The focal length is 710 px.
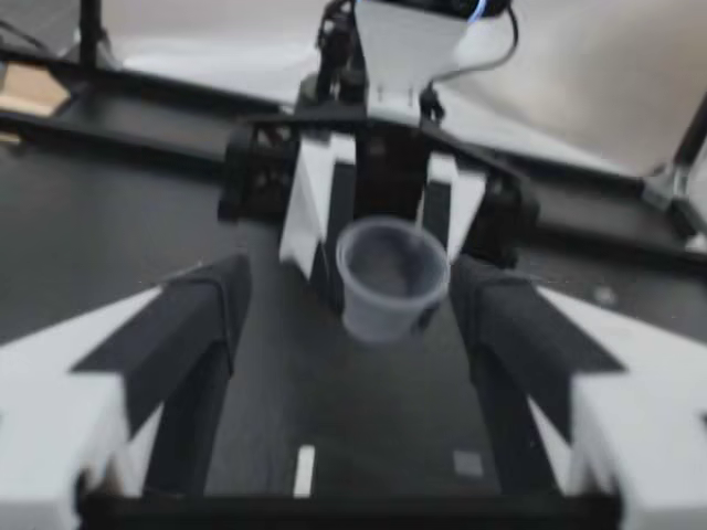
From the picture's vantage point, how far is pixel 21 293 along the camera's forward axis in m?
0.528

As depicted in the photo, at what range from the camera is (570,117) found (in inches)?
39.47

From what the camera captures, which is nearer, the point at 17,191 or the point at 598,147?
the point at 17,191

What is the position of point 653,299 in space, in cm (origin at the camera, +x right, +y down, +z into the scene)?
(31.5, 2.6, 73.1)

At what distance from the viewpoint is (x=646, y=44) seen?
931 mm

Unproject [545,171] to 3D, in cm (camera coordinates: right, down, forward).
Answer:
(26.5, -14.1, 95.6)

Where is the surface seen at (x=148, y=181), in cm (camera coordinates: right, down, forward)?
(-20.4, -9.5, 71.2)

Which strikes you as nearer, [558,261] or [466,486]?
[466,486]

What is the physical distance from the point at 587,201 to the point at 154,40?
61.6 centimetres

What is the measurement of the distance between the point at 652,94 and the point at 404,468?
0.728 meters

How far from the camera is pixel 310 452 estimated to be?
1.509 feet

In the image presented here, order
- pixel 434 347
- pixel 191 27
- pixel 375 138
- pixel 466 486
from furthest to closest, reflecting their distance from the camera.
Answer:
pixel 191 27
pixel 434 347
pixel 466 486
pixel 375 138

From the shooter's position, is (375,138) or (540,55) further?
(540,55)

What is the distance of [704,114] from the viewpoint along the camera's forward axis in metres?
0.925

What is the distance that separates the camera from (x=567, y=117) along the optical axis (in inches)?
39.50

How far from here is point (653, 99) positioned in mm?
963

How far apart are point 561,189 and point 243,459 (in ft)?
2.122

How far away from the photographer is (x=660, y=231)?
0.888 m

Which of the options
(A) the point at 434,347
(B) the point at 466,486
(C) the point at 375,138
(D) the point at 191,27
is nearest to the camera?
(C) the point at 375,138

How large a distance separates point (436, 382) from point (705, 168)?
61.8 centimetres

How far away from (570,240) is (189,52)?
1.842 feet

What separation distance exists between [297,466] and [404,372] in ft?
0.437

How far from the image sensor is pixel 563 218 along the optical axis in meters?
0.857
